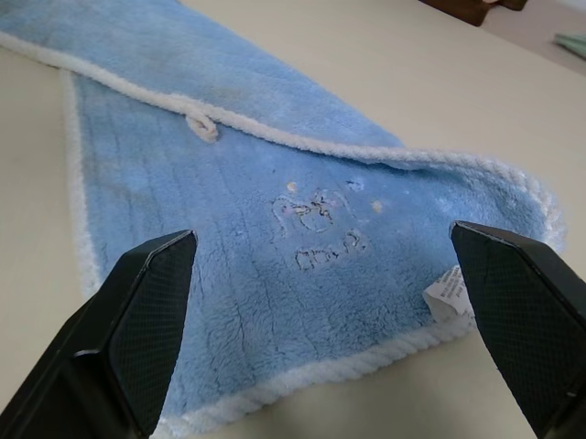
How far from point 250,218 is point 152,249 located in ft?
0.317

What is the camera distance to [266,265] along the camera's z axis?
15.6 centimetres

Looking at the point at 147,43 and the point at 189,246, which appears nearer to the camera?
the point at 189,246

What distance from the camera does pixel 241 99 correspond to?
241 mm

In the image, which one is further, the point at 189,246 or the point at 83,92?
the point at 83,92

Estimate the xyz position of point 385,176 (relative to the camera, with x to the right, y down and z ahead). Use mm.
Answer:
(55, -24, 204)

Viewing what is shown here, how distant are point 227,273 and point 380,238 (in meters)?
0.075

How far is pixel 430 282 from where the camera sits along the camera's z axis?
16.0cm

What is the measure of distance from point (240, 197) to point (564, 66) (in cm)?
37.0

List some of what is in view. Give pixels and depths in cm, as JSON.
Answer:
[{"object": "embroidery", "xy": [315, 229], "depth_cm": 17.5}, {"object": "white tag", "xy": [448, 291], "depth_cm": 15.4}]

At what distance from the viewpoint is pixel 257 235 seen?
0.550 feet

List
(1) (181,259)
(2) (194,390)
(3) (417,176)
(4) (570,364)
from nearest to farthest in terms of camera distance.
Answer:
(4) (570,364) < (1) (181,259) < (2) (194,390) < (3) (417,176)

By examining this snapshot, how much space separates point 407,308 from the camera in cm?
15.0

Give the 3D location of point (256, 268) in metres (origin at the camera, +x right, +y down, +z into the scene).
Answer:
(-0.014, 0.021, 0.155)

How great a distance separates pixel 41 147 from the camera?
0.192m

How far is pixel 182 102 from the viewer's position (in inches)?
8.69

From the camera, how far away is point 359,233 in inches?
6.90

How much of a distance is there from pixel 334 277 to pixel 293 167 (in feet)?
0.240
